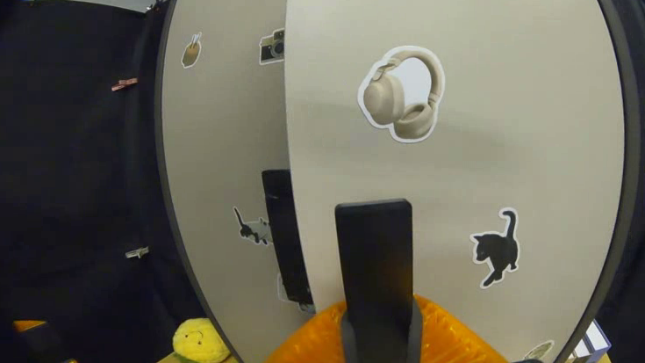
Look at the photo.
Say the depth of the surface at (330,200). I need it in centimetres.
11.6 cm
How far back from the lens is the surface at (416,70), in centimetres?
10.4 cm
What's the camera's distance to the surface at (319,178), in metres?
0.116 m
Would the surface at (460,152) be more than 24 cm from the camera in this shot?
no
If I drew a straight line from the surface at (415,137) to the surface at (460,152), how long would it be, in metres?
0.021 m
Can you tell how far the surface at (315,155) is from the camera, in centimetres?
11.5 cm
